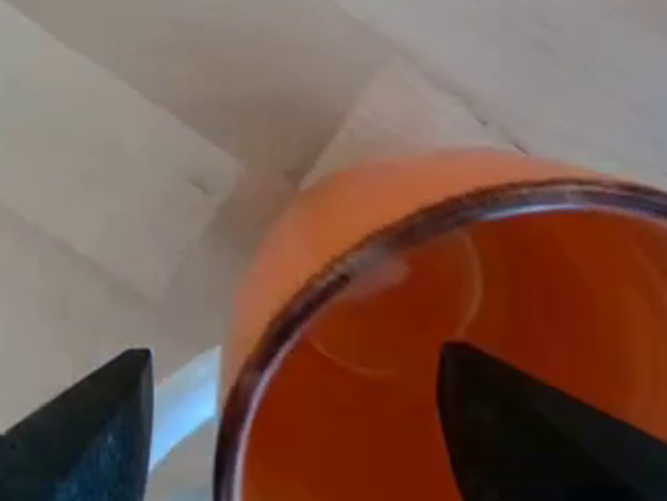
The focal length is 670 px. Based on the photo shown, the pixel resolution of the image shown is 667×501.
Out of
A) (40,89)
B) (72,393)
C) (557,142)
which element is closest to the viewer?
(72,393)

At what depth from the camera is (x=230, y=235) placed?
0.594 feet

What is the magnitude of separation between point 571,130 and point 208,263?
0.336 feet

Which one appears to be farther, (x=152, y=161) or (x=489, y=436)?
(x=152, y=161)

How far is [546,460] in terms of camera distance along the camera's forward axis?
7.9 cm

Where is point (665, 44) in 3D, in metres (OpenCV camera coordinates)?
(0.083, -0.052, 0.185)

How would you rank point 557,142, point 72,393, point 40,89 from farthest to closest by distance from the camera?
point 557,142 → point 40,89 → point 72,393

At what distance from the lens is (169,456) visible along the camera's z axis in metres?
0.195

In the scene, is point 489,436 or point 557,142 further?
point 557,142

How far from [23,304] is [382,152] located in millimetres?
107

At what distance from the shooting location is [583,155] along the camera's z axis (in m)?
0.189

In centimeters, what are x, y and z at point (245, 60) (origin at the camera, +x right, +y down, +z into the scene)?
(-2.3, -4.8, 17.0)

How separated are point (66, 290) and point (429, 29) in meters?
0.119

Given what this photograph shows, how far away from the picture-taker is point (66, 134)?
168 millimetres

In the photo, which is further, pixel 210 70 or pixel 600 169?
pixel 600 169

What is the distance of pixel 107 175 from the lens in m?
0.172

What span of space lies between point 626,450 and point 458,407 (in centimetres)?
3.0

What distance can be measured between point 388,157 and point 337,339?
0.050 meters

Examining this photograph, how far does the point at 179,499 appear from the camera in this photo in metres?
0.199

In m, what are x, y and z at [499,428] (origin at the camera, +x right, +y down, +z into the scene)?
(0.021, 0.023, 0.089)

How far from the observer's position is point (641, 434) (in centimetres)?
7.9

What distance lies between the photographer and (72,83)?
165mm
